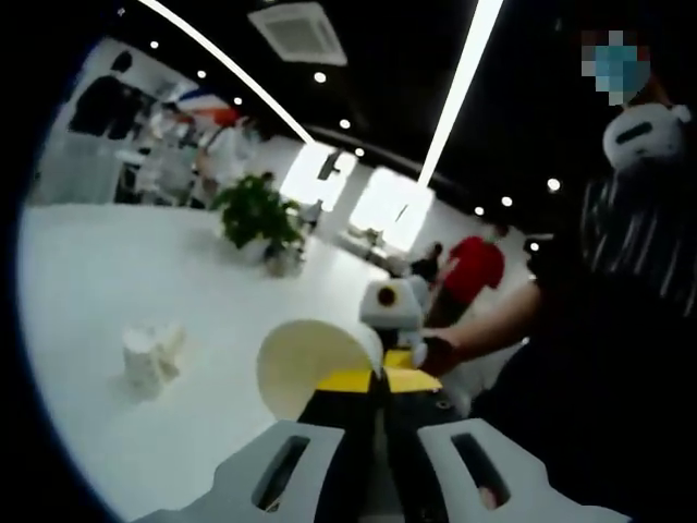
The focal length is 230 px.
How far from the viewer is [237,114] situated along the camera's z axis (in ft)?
12.82

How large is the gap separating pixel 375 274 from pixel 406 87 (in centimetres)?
251.3

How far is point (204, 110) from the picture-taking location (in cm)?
305.5

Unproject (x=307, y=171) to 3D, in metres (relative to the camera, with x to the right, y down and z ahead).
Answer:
(-1.554, -2.300, 5.051)

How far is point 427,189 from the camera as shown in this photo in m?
5.11

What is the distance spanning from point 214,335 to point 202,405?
0.586 feet

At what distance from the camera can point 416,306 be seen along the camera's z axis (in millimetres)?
284

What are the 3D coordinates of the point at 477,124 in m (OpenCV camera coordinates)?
(1.398, -1.912, 2.437)

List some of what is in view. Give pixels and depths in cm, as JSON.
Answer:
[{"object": "cup", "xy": [310, 365], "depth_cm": 10.9}]

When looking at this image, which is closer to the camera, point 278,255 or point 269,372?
point 269,372

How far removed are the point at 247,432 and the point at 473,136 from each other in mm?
3682

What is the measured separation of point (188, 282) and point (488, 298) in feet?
16.92

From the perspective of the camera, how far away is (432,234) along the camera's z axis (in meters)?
5.13

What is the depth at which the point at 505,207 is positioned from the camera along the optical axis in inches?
168.52

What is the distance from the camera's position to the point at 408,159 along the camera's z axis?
4.55 metres

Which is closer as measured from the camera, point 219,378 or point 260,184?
point 219,378

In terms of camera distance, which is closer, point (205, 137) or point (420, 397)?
point (420, 397)

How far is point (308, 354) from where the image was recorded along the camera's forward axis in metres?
0.11
